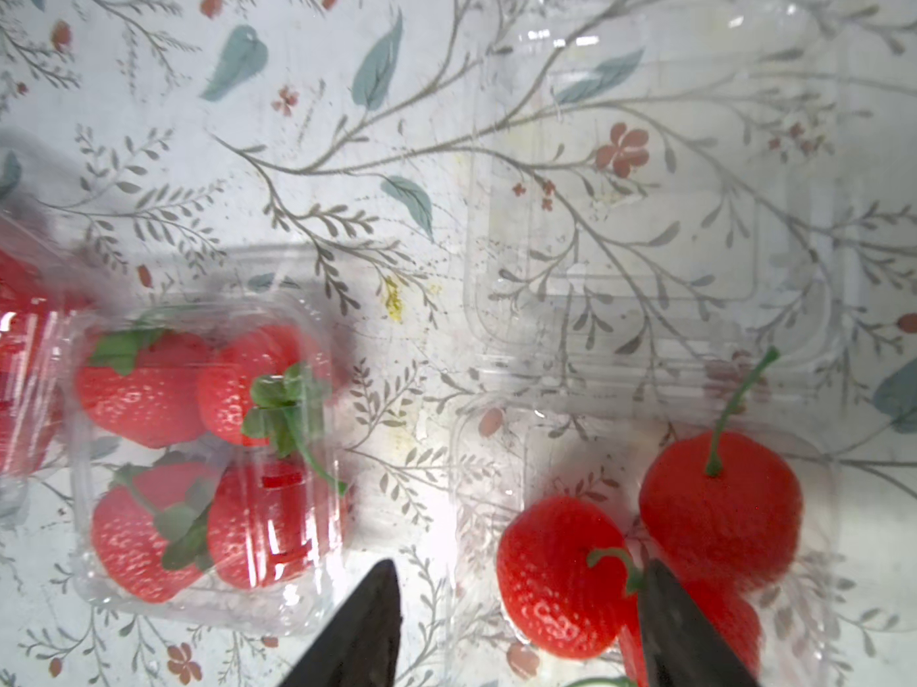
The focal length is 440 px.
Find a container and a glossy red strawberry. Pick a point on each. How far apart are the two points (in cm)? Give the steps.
Container: at (203, 385), depth: about 13.6 cm
Glossy red strawberry: at (567, 602), depth: about 11.7 cm
Difference across the image: about 12.1 cm
Depth difference = 13.6 - 11.7 = 1.9 cm
Distance = sqrt(difference across the image^2 + depth difference^2) = sqrt(12.1^2 + 1.9^2) = 12.2 cm
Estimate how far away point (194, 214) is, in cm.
17.8
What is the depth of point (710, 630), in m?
0.07
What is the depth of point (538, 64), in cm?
14.4
